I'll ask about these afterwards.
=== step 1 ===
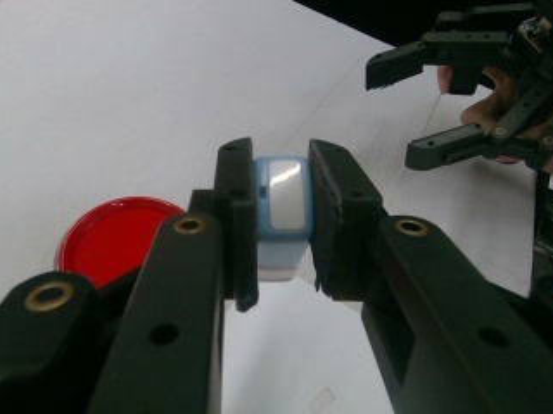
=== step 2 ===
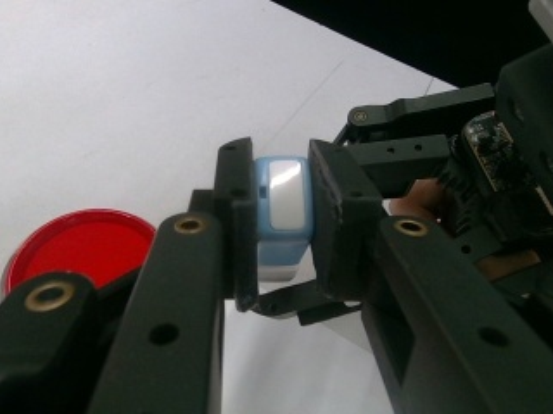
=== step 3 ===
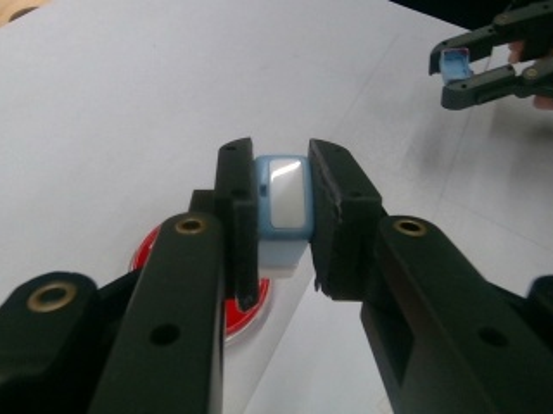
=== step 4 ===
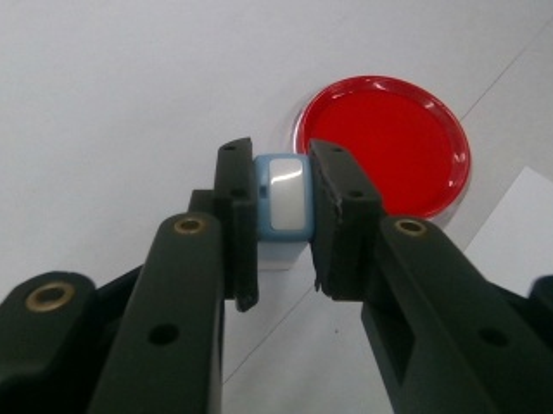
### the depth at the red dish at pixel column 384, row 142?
About 0.170 m.

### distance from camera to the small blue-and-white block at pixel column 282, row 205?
The depth is 0.104 m.

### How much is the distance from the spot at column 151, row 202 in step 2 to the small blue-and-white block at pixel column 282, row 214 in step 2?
The distance is about 0.146 m.

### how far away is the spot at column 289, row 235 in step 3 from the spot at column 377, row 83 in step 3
About 0.284 m, straight-line.

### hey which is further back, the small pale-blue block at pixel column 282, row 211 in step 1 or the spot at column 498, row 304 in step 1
That's the small pale-blue block at pixel column 282, row 211 in step 1.

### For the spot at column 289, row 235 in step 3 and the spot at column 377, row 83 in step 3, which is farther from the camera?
The spot at column 377, row 83 in step 3 is farther.

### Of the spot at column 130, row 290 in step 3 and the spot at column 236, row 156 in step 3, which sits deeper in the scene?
The spot at column 236, row 156 in step 3 is the more distant one.

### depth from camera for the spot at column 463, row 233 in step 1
Around 0.285 m.

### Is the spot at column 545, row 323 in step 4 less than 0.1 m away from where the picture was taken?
Yes.

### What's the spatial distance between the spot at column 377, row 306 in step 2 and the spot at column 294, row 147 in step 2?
It's about 0.221 m.

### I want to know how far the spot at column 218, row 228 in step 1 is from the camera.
Around 0.079 m.

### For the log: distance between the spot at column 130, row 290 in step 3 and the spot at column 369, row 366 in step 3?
About 0.169 m, straight-line.

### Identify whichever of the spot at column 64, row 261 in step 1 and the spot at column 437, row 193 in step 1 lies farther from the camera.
The spot at column 437, row 193 in step 1 is more distant.

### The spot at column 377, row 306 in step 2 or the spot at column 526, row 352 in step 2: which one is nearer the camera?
The spot at column 526, row 352 in step 2 is the nearer one.

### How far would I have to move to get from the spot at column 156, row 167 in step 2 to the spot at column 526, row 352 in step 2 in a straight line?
Approximately 0.228 m.

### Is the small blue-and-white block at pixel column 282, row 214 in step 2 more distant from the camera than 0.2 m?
No.

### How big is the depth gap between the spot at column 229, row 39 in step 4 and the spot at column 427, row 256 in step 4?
Around 0.131 m deeper.

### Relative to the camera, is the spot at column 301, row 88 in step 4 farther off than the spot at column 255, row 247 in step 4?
Yes.

